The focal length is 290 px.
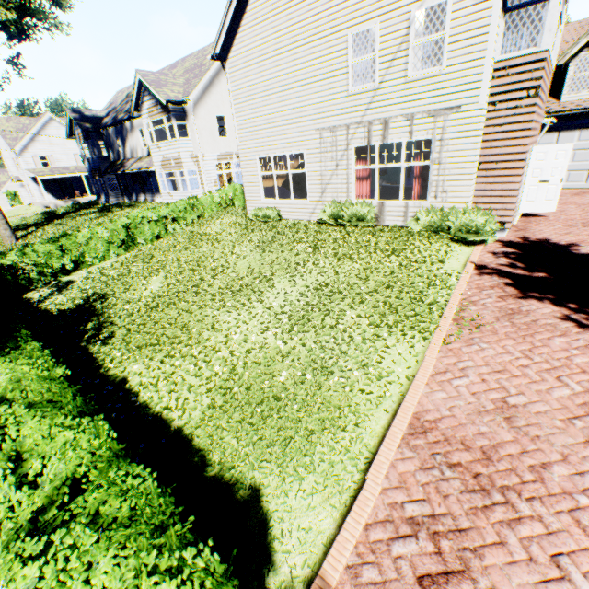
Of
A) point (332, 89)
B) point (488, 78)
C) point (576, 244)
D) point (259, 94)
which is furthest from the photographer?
point (259, 94)

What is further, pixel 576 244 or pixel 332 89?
pixel 332 89

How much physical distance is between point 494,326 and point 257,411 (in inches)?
191

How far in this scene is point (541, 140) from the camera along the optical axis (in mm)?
14773

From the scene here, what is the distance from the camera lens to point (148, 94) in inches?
816

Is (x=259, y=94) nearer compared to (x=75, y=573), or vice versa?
(x=75, y=573)

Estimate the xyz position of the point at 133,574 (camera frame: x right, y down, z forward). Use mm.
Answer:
(-1112, 1940, 2039)

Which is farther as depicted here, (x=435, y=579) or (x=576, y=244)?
(x=576, y=244)

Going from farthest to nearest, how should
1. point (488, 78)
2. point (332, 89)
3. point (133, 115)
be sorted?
point (133, 115), point (332, 89), point (488, 78)

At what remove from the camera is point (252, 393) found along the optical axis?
17.4 feet

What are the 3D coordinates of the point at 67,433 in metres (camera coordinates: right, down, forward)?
(-2.39, 1.46, 3.11)

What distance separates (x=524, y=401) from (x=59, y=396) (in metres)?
6.49

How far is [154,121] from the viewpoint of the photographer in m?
21.5

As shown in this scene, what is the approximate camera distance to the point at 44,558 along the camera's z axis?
204 cm

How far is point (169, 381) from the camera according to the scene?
5961 mm

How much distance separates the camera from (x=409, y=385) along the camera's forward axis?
5020 mm

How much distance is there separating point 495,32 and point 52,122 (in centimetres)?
5406

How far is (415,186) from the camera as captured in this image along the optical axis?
10.2m

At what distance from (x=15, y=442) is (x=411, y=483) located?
177 inches

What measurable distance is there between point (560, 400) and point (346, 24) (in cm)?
1158

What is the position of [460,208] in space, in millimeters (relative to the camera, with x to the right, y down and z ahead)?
(5270, -2730, 9344)

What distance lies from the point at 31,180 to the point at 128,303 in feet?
154

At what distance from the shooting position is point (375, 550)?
10.5 ft
